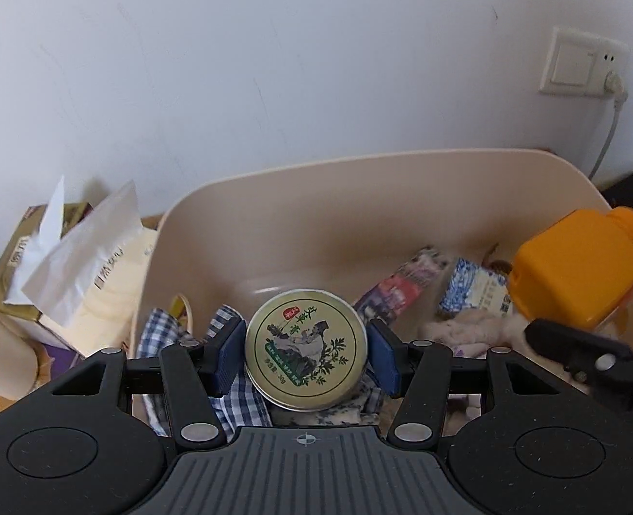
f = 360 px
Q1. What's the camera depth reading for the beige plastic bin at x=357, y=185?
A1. 24.5 centimeters

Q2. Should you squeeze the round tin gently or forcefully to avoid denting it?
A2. Gently

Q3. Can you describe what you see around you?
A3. A round tin with a picture on its lid is between the gripper's fingers, in front of a large open bin. The bin holds a checked cloth, a plastic container and some small packages. Tissues are to the left, and a wall socket with a plug in it is at the upper right.

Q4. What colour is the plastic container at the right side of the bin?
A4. The plastic container is orange.

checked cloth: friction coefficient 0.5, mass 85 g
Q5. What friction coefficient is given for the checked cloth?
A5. The checked cloth's friction coefficient is given as 0.5.

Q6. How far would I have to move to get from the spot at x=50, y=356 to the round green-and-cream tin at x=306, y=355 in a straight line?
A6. 31.3 centimeters

